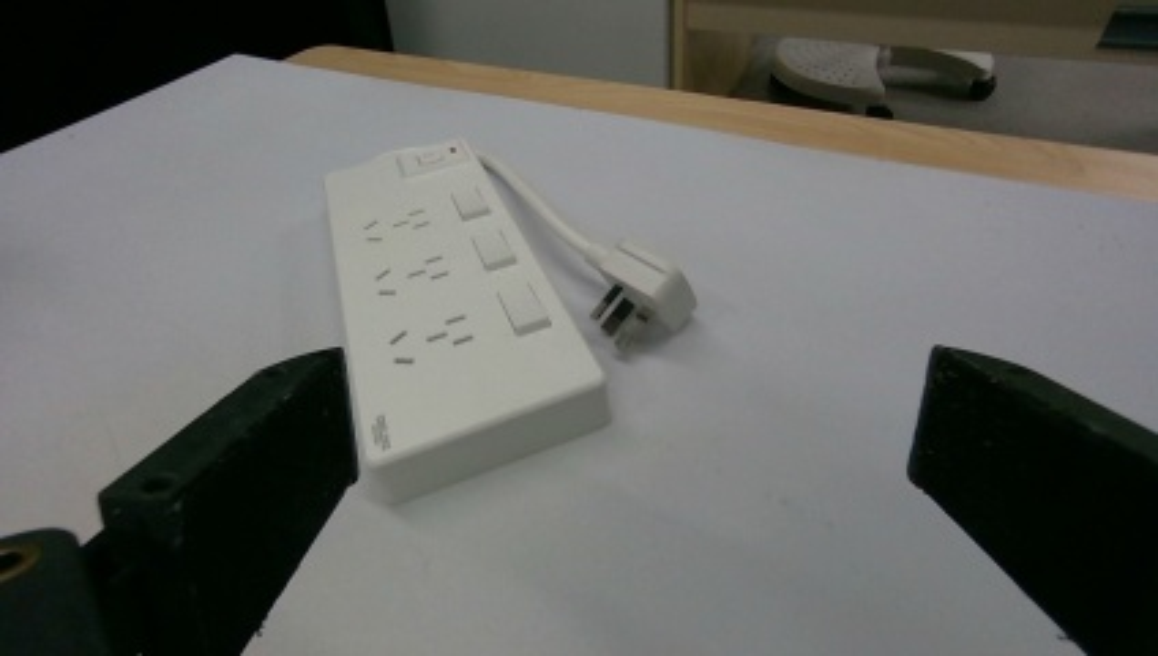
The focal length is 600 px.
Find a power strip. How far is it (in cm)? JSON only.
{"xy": [476, 375], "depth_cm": 21.2}
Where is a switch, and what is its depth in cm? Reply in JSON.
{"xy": [528, 318], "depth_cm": 22.9}
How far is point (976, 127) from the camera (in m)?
1.59
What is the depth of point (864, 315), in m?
0.25
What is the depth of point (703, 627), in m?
0.17
